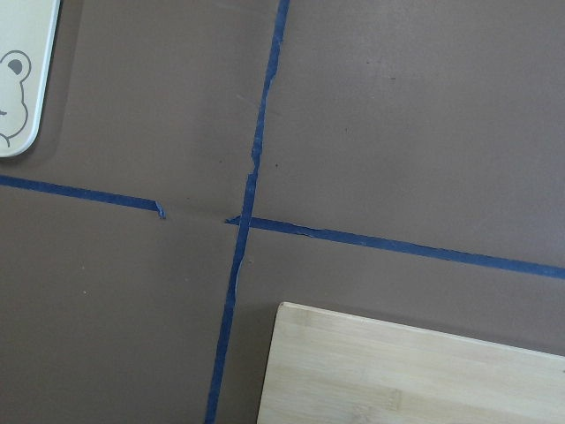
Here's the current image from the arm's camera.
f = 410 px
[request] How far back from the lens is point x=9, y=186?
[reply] Roughly 410 millimeters.
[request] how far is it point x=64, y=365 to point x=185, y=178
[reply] Roughly 217 millimeters.
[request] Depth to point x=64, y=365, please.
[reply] Roughly 397 millimeters.
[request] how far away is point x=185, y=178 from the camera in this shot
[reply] Roughly 400 millimeters.
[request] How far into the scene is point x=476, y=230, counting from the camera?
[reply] Roughly 379 millimeters.
